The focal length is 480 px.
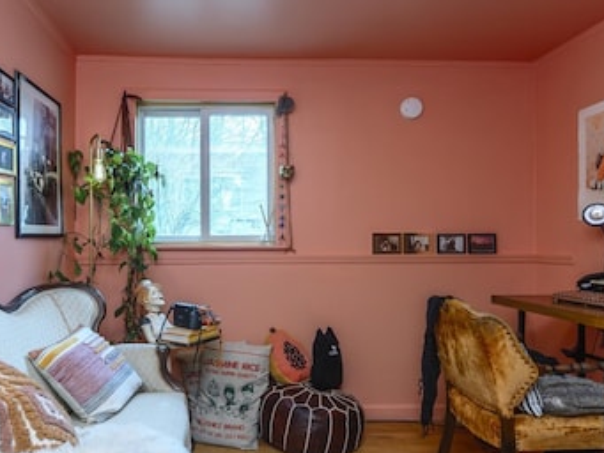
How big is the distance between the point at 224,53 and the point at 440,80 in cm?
146

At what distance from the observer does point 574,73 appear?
306 centimetres

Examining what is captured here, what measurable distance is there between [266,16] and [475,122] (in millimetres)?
1616

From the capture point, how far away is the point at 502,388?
196 cm

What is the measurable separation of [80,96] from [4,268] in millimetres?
1448

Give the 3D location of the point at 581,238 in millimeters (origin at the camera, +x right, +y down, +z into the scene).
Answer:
(1649, 78, 2979)

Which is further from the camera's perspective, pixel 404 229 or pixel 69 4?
pixel 404 229

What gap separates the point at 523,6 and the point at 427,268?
1.59m

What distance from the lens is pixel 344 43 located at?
9.91 ft

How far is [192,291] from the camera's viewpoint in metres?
3.11

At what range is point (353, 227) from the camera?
3280 millimetres

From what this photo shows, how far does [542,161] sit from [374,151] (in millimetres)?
1117

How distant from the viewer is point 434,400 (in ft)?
10.2

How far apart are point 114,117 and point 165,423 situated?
210 cm

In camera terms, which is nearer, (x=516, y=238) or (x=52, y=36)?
(x=52, y=36)

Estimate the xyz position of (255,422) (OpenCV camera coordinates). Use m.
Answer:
(-0.27, 1.13, 2.70)

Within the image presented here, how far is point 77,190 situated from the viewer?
293 cm

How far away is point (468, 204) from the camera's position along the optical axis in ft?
11.0

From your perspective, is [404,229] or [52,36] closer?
[52,36]

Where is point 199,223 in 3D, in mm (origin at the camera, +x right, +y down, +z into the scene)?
(-706, -12, 3221)

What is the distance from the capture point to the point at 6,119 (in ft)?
7.00
